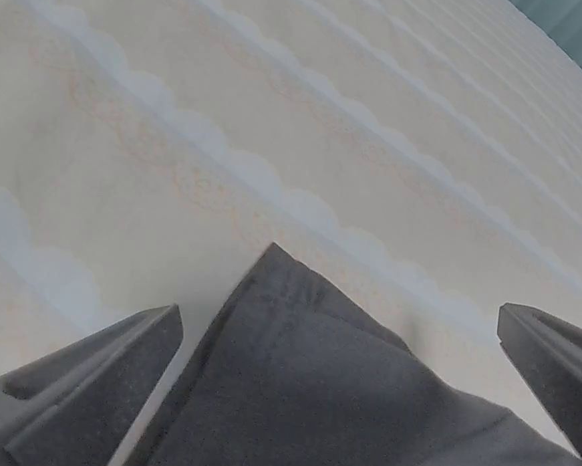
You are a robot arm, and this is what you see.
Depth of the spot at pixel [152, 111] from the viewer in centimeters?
Approximately 13.2 centimetres.
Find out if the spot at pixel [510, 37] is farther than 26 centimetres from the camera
Yes.
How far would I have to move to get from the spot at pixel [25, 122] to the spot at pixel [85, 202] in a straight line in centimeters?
Approximately 4.0 centimetres.
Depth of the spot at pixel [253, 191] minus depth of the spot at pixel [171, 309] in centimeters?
Approximately 3.7 centimetres.
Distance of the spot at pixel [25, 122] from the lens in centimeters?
Approximately 10.7 centimetres.
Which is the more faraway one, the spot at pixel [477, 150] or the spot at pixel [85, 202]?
The spot at pixel [477, 150].
